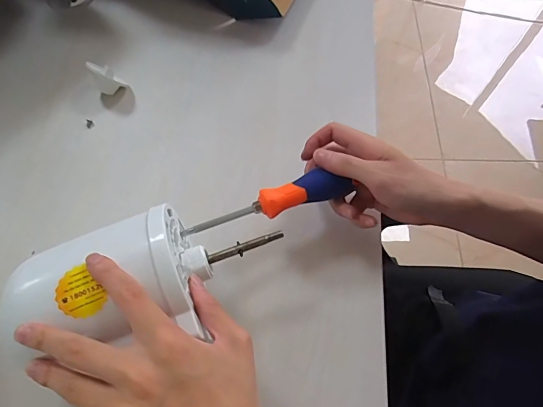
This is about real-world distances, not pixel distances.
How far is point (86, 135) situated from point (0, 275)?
17.9 centimetres

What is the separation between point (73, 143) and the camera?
46.0cm

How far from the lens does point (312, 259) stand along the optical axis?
407 millimetres

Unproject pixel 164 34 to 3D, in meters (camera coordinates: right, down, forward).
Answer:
(-0.146, -0.230, 0.527)

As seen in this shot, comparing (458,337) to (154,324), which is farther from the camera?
(458,337)

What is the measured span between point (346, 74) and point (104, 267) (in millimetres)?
388

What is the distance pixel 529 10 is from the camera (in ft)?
4.883

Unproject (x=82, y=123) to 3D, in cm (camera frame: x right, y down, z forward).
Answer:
(-22.9, -9.7, 46.8)

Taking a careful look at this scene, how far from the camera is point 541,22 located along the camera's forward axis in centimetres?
150.4

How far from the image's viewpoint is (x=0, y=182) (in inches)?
17.34

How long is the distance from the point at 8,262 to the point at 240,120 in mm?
294

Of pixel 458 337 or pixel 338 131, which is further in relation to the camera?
pixel 458 337

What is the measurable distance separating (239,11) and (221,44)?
0.166 ft

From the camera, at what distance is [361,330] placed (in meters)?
0.374

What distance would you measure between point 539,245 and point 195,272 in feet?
1.078

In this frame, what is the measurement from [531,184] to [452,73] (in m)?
0.853

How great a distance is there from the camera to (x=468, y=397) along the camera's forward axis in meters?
0.439

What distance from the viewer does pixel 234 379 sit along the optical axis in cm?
26.6

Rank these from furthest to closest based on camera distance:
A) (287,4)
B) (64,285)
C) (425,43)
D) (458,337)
(425,43) → (287,4) → (458,337) → (64,285)

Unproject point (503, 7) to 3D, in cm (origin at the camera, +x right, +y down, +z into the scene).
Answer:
(90.6, -76.6, 150.9)

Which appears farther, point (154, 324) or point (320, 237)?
point (320, 237)

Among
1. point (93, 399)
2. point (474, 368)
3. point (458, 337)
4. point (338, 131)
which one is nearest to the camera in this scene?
point (93, 399)

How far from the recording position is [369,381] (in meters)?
0.350
